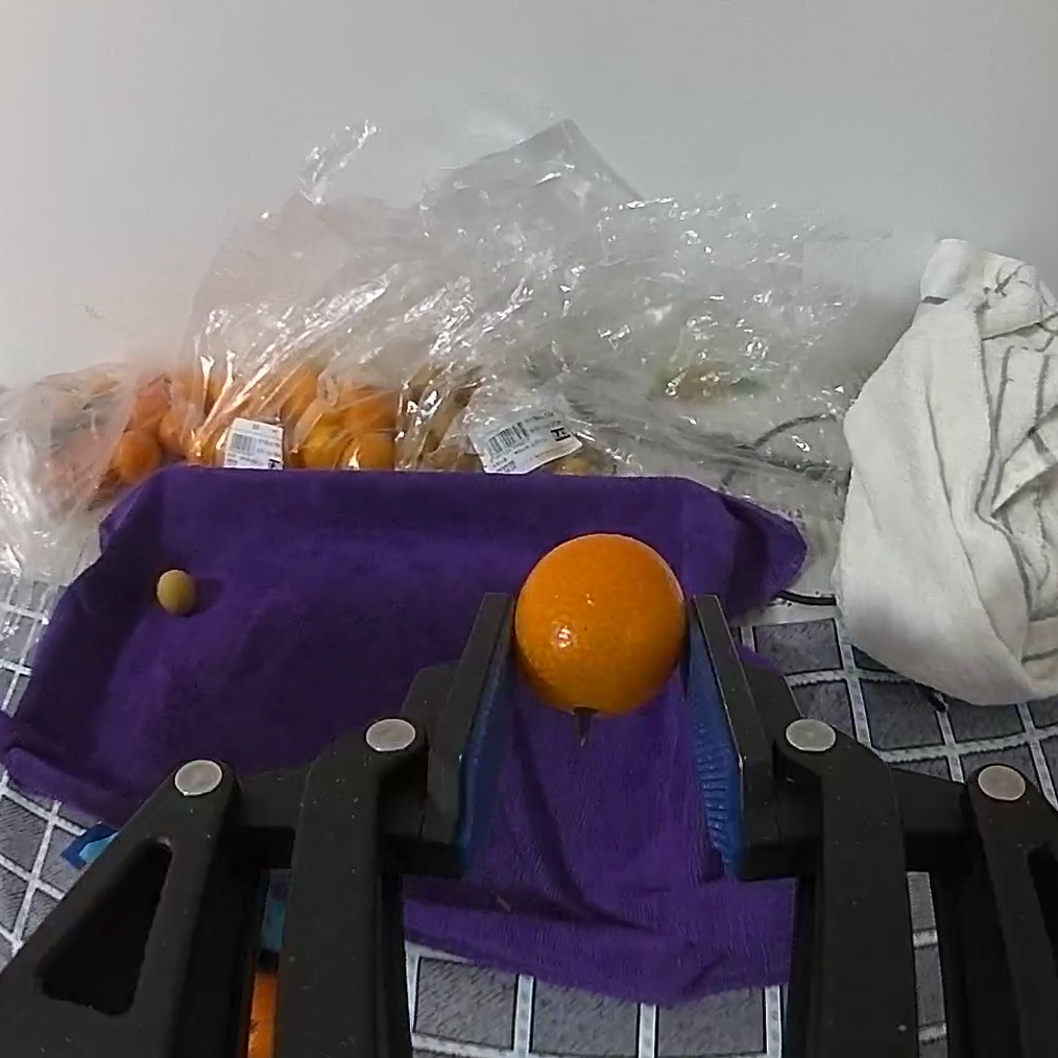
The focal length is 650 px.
Which border of the frame, left or right, lies nearest the towel located at (335, 580)? Answer: Left.
If the camera pans right, will the white cloth located at (972, 580) drift toward the middle of the frame? Answer: Yes.
Would the white cloth located at (972, 580) have to move rightward in the picture to reach its centre? Answer: No.
If a hook dragged the towel located at (335, 580) horizontally until it reached the nearer side edge of the picture, would it move right or left? Answer: Left.
